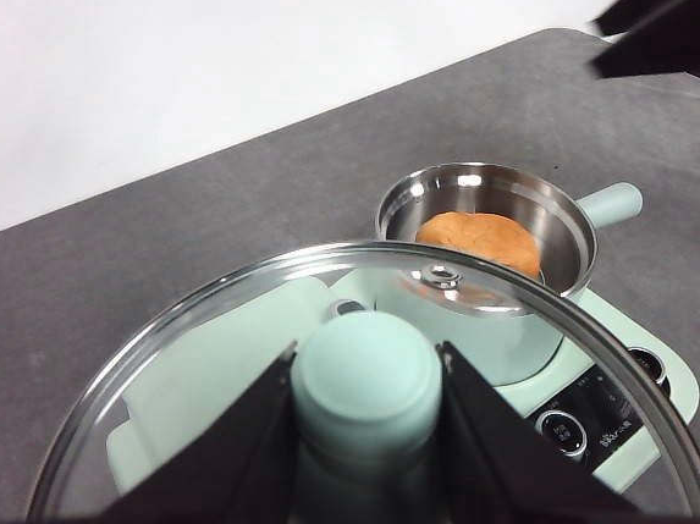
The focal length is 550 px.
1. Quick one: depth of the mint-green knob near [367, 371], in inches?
4.2in.
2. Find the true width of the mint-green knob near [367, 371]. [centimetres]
2.7cm.
